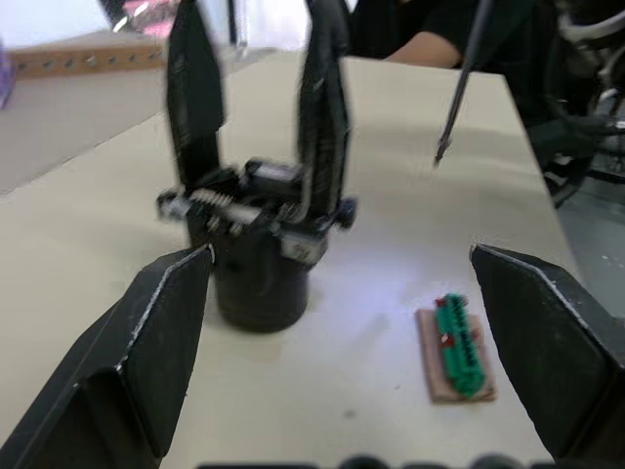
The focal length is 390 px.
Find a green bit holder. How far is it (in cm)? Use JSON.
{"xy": [465, 371], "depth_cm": 15.7}
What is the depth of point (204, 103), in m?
0.152
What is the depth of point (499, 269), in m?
0.088
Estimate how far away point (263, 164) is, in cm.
18.3
